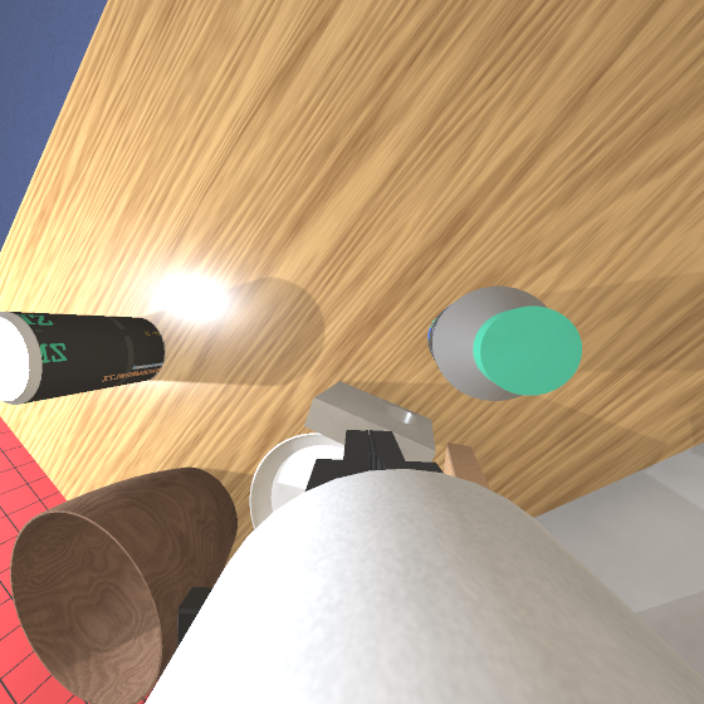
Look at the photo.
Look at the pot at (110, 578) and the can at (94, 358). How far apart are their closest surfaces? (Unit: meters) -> approximately 0.09 metres
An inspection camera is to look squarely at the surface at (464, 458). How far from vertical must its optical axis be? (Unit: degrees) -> approximately 90°
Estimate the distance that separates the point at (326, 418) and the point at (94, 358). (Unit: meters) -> approximately 0.22 metres
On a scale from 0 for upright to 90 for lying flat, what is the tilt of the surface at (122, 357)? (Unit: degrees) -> approximately 0°
